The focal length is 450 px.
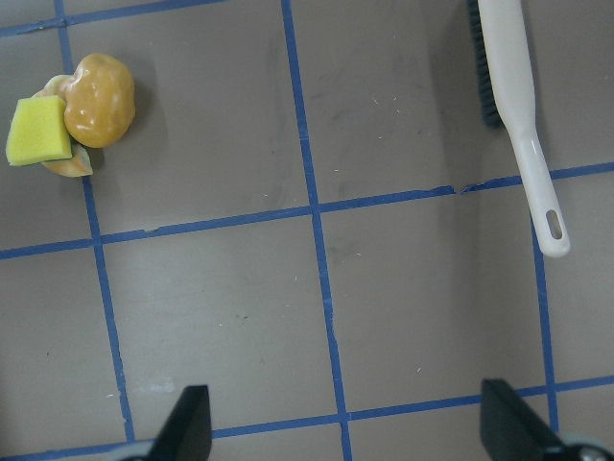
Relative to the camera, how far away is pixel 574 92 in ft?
1.555

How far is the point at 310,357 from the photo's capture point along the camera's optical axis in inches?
19.73

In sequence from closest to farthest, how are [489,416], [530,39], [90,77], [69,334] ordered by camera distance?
[489,416]
[90,77]
[530,39]
[69,334]

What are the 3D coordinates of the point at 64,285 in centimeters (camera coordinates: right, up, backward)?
(-27.2, -6.0, -49.6)

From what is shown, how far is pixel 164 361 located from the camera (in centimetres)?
50.3

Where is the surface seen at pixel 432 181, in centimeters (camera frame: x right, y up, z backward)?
(13.4, 5.5, -48.3)

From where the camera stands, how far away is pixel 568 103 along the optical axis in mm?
475

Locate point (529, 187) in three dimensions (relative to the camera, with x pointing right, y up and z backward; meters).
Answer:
(0.205, 0.041, -0.414)

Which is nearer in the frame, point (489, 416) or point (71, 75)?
point (489, 416)

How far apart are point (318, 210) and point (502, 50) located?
0.781ft

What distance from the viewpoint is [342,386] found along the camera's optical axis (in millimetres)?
504

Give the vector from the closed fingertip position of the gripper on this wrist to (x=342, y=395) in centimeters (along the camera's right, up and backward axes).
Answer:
(2.6, -12.7, -34.5)

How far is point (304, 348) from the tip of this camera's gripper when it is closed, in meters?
0.348

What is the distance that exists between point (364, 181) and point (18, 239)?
0.387 m

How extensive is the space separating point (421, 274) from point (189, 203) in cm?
26.7

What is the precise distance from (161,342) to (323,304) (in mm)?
187

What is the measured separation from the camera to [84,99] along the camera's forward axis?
0.427 metres

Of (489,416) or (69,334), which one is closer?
(489,416)

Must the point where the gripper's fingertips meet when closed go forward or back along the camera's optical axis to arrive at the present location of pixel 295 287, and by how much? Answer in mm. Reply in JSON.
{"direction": "forward", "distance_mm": 334}

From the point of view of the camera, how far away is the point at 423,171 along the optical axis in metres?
0.482

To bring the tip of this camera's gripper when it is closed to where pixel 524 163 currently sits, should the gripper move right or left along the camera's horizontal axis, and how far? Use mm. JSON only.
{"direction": "right", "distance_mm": 191}

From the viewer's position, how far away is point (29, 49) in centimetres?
47.4

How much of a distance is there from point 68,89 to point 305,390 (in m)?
0.399

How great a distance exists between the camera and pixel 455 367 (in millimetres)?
501

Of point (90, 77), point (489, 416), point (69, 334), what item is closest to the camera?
point (489, 416)

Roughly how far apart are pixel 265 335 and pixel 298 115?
245 millimetres
